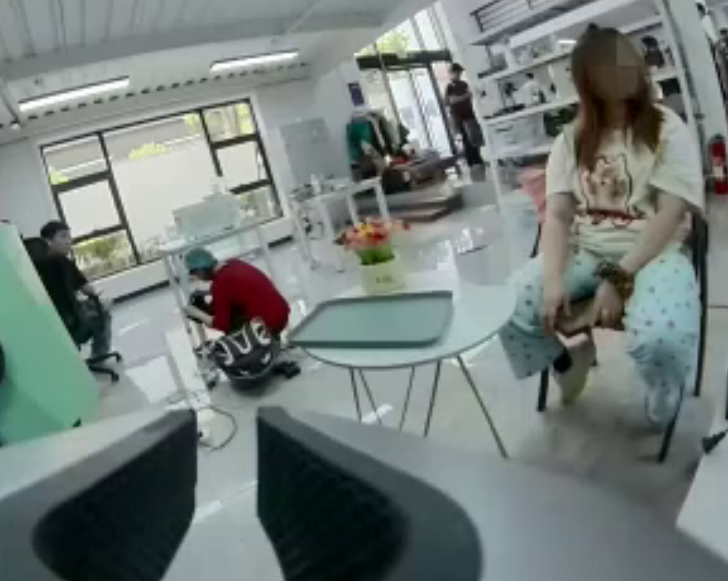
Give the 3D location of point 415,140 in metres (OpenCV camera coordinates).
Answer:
(0.860, -2.204, 5.683)

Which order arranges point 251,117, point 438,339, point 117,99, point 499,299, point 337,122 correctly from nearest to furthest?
point 438,339 < point 499,299 < point 117,99 < point 251,117 < point 337,122

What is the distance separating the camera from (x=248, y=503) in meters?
1.284

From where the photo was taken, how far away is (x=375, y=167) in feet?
18.154

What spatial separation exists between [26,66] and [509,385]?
13.790 feet

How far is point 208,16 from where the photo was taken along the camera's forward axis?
9.662 feet

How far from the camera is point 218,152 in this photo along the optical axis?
441.6 centimetres

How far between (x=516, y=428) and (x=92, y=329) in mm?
2556

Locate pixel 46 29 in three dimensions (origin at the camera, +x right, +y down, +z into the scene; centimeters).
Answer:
(-239.1, -209.3, 186.0)

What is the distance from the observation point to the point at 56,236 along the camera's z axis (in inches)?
75.18

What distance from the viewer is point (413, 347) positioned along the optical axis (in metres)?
0.728

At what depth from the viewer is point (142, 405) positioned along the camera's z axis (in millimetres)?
1923

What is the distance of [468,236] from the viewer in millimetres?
3762

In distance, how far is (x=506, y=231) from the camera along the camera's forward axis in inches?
143.19

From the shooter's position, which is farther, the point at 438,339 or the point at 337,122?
the point at 337,122

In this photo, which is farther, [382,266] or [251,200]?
[251,200]

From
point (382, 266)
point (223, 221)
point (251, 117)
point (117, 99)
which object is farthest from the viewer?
point (251, 117)

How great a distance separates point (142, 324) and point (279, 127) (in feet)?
10.186

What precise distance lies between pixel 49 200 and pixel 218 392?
3.667m

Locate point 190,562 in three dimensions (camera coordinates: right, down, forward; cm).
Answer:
(-46.9, 89.3, 103.9)

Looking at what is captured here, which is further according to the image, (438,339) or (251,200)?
(251,200)

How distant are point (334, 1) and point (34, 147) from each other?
13.402ft

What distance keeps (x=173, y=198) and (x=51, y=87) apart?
79.37 inches
